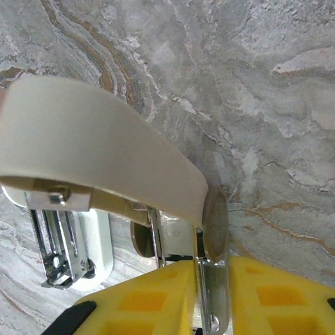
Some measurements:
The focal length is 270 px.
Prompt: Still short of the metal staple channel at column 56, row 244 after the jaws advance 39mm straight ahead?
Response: no

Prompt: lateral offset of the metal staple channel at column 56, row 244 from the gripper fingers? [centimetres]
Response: 6.4cm to the left

